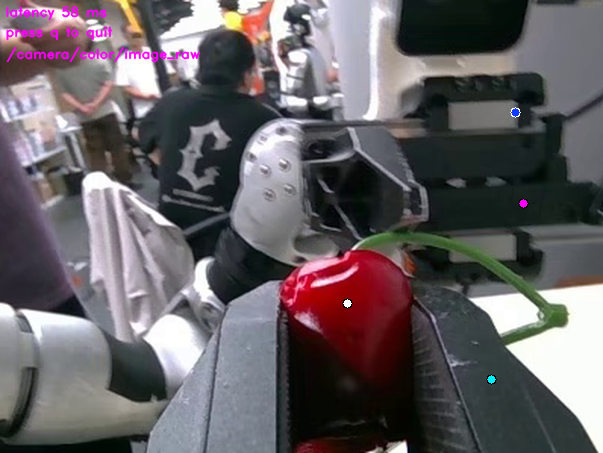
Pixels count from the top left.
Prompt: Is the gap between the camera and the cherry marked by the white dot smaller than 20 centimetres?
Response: Yes

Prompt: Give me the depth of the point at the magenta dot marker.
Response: Its depth is about 17.4 centimetres.

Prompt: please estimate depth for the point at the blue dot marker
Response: The camera is 17.3 centimetres from the point at the blue dot marker.

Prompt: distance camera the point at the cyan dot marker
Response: It's roughly 6.7 centimetres from the lens.

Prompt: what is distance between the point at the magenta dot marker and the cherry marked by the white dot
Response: That's roughly 11.0 centimetres.

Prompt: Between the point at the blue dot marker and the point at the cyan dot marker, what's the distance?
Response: Close to 12.4 centimetres.

